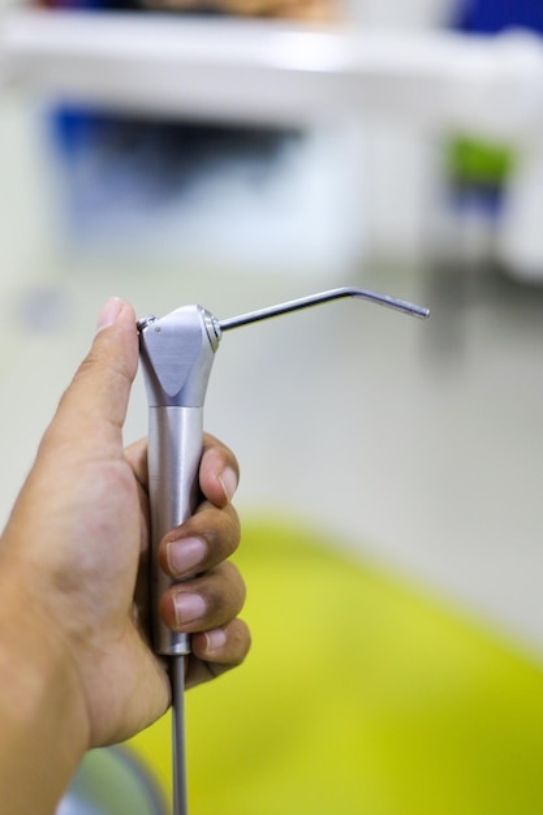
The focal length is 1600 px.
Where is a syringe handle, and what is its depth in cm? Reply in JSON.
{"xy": [169, 500], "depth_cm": 65.1}
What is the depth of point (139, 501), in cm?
67.6
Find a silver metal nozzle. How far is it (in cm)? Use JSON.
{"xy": [326, 300], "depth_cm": 62.6}
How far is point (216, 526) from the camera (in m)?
0.656
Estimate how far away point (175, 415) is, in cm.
63.4
